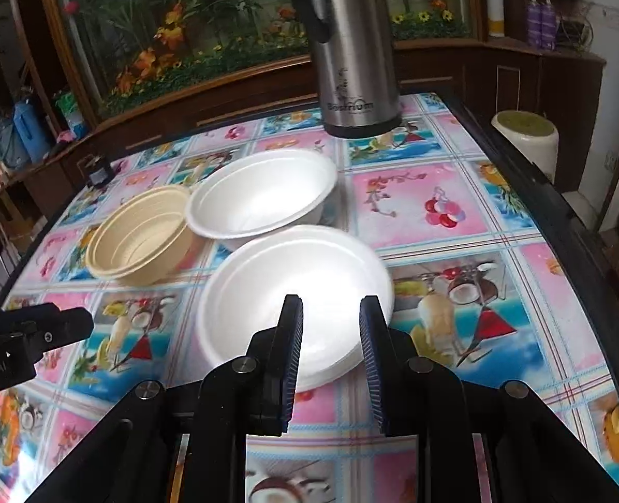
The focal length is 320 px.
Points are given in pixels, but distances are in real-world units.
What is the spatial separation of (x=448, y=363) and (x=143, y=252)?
0.340 m

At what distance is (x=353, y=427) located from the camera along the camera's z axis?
6.89 inches

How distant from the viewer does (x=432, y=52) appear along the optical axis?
3.176ft

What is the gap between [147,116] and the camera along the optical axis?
117.1cm

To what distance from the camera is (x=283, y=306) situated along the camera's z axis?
0.115 metres

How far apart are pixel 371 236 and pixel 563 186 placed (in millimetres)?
1472

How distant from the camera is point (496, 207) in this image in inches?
10.86

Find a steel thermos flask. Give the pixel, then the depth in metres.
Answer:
[348, 42], 0.336 metres

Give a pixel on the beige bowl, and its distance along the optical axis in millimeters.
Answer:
(141, 238), 365 millimeters

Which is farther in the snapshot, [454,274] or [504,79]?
[504,79]

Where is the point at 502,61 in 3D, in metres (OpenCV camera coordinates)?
(0.738, -0.724, 0.900)

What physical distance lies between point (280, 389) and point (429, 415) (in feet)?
0.128

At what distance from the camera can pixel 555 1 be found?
639 millimetres

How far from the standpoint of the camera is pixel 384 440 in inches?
6.45

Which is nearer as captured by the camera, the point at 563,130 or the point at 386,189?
the point at 386,189

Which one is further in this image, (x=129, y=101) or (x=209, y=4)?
(x=129, y=101)

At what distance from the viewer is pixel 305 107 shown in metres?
0.558

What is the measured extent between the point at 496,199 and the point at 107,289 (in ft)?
1.433

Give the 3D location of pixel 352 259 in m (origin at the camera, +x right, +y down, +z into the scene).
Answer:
(0.030, 0.005, 0.221)

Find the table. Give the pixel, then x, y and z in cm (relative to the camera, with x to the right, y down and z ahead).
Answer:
(436,212), at (12.3, -3.6, 29.1)
